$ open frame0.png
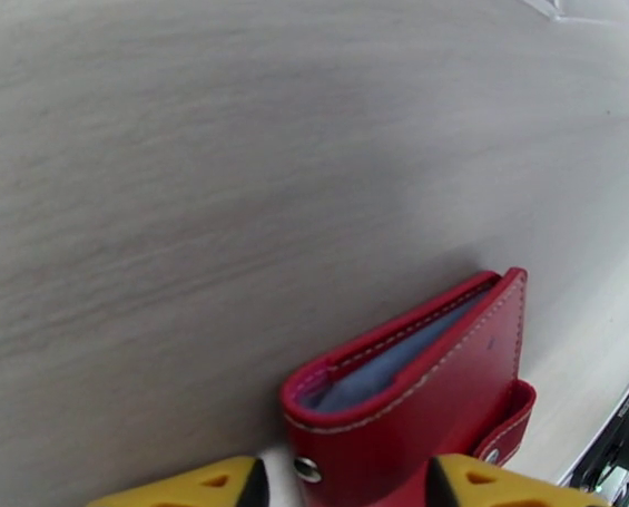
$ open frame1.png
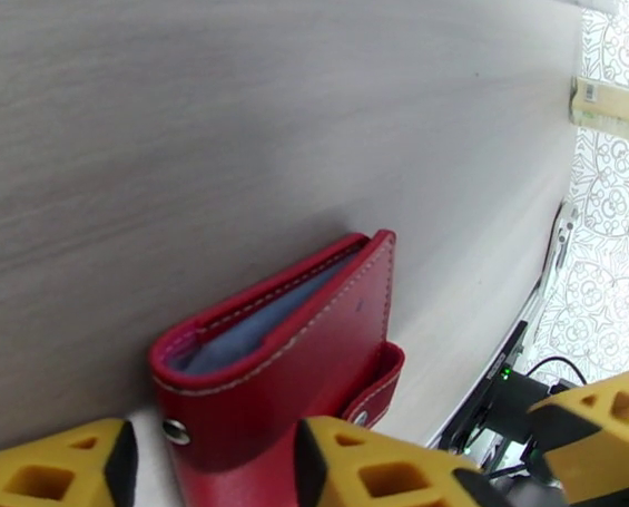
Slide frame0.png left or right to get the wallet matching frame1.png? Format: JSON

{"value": "left"}

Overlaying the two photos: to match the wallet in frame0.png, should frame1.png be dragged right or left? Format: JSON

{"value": "right"}

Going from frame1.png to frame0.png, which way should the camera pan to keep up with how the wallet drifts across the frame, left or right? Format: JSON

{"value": "right"}

